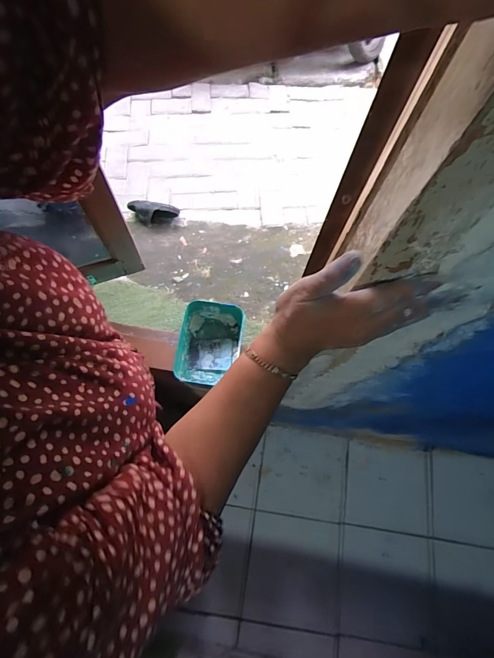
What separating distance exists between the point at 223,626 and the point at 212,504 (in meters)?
1.04

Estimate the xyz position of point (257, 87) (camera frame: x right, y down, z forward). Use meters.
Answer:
(0.060, -1.413, 1.978)

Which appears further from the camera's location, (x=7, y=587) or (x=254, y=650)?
(x=254, y=650)

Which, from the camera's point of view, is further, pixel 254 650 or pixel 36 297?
pixel 254 650

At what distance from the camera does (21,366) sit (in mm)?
247

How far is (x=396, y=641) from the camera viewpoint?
107.0 cm

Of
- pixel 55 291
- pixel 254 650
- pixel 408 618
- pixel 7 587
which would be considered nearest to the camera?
pixel 7 587

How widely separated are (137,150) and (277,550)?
1.91 metres

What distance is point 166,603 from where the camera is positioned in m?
0.25

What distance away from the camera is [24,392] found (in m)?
0.24

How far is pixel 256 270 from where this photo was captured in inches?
59.51

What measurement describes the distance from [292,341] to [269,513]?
1.05 metres

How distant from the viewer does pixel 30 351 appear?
0.25 meters

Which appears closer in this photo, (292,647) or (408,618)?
(292,647)

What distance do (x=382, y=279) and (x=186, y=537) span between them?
0.912ft

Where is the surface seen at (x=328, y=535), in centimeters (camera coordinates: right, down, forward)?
(27.7, 70.0, 114.8)

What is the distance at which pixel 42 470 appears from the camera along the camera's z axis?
0.704 ft

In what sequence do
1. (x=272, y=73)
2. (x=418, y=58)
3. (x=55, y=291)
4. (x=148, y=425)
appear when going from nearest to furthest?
(x=418, y=58) → (x=55, y=291) → (x=148, y=425) → (x=272, y=73)

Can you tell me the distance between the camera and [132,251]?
839mm

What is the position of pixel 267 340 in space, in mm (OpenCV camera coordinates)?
(20, 11, 335)

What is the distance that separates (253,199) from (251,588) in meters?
1.59

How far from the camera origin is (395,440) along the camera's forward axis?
49.54 inches

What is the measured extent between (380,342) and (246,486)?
94.9 cm
